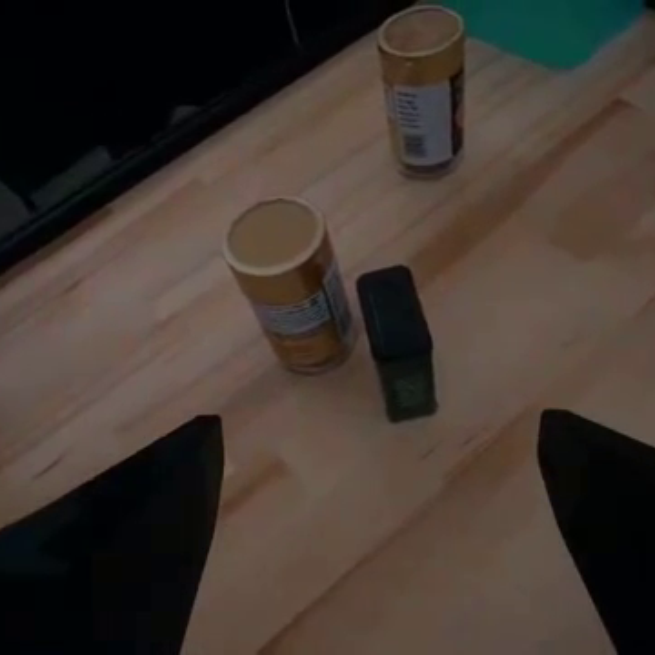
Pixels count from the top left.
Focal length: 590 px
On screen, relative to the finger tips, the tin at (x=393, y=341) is higher.
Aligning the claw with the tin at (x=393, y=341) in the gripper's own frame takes 1 in right and 2 in down.
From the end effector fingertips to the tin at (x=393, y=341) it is 8 in.
